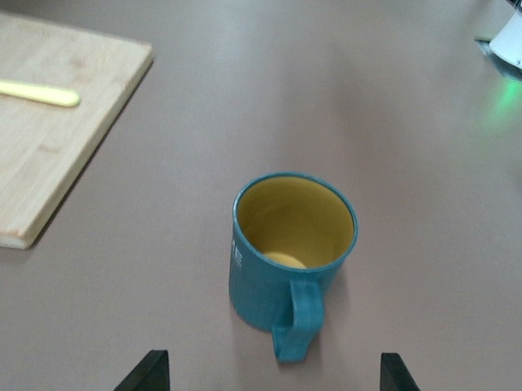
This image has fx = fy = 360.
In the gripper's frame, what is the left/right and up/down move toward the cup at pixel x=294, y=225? Aligning the claw with the cup at pixel x=294, y=225 in the tool frame takes 0.7cm right and 5.1cm up.
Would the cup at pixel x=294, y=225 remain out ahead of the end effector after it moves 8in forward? No.
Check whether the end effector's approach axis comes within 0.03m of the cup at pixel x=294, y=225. No.
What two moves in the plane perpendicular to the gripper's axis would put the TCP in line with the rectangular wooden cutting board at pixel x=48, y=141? It's 22.1cm left and 12.3cm up in the gripper's frame.
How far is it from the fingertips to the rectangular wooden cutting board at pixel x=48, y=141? I estimate 30.7cm.
